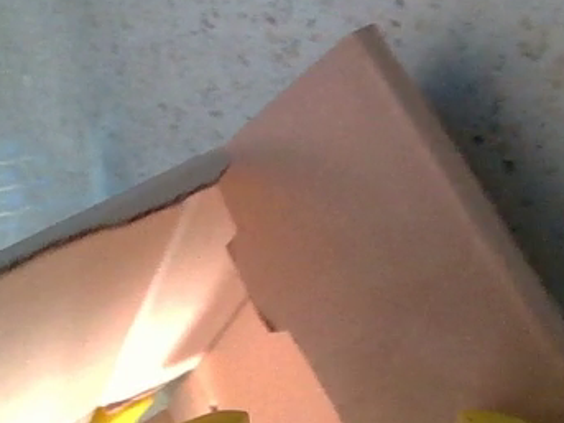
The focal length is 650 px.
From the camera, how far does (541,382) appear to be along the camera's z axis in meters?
0.09

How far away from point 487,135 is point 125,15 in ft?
0.56

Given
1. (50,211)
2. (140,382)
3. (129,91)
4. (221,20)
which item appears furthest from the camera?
(50,211)

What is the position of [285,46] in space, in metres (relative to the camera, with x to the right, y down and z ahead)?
(0.001, -0.043, 0.169)

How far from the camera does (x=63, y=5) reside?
0.985 ft

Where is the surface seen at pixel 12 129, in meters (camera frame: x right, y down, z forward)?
(-0.171, -0.053, 0.425)

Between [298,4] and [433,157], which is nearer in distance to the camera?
[433,157]

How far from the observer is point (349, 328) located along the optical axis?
4.71 inches

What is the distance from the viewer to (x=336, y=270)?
0.12 m

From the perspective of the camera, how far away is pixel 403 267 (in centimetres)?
10.4

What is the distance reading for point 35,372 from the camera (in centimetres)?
15.9

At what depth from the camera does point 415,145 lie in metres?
0.10

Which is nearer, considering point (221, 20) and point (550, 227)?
point (550, 227)

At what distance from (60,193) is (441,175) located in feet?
1.01

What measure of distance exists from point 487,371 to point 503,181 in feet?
0.14

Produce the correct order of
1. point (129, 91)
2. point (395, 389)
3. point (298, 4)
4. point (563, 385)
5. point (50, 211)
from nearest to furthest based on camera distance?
1. point (563, 385)
2. point (395, 389)
3. point (298, 4)
4. point (129, 91)
5. point (50, 211)

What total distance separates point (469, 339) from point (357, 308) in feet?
0.08

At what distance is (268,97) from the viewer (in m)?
0.18

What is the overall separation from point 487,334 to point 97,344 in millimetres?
111

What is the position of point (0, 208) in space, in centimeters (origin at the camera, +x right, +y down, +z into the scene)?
(-21.0, -0.3, 50.3)

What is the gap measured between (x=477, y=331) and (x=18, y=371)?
0.11 metres

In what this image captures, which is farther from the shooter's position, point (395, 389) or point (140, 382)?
point (140, 382)

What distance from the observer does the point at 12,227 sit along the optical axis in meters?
0.48
